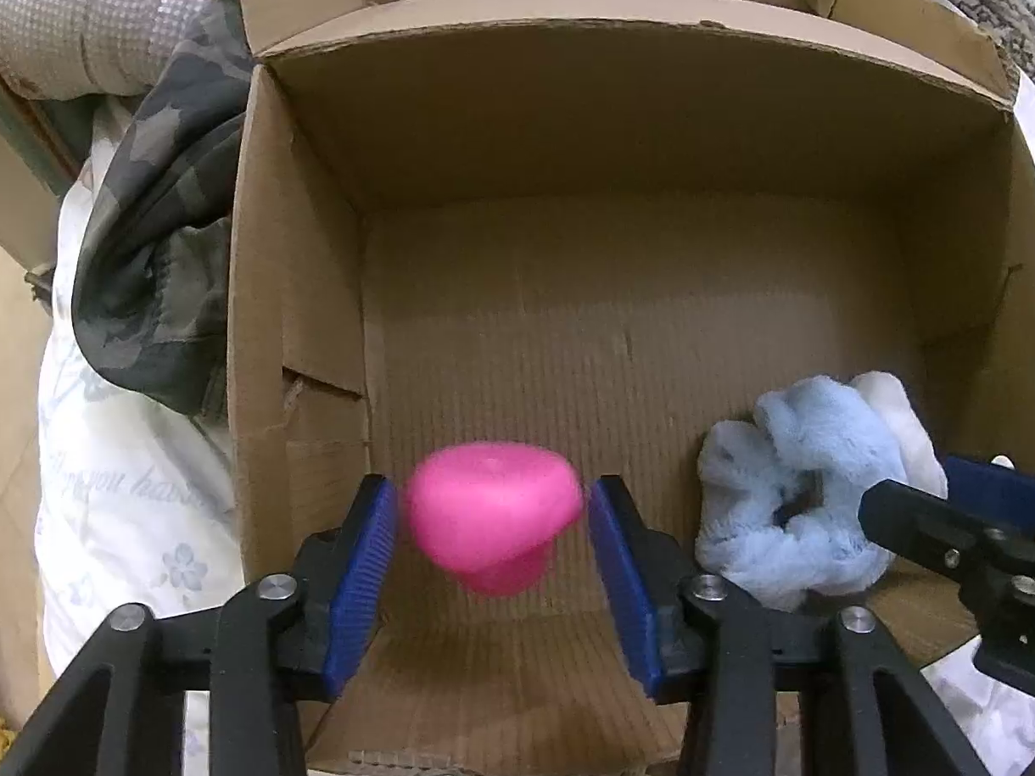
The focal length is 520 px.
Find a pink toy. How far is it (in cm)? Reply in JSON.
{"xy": [490, 509], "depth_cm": 10.3}
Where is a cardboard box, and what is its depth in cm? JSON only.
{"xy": [575, 187], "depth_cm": 21.0}
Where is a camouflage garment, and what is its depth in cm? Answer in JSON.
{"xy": [151, 287], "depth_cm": 20.1}
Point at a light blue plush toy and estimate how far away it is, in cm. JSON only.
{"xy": [816, 432], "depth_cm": 15.6}
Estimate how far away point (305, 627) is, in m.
0.069
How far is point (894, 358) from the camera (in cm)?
20.0
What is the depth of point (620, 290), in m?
0.209
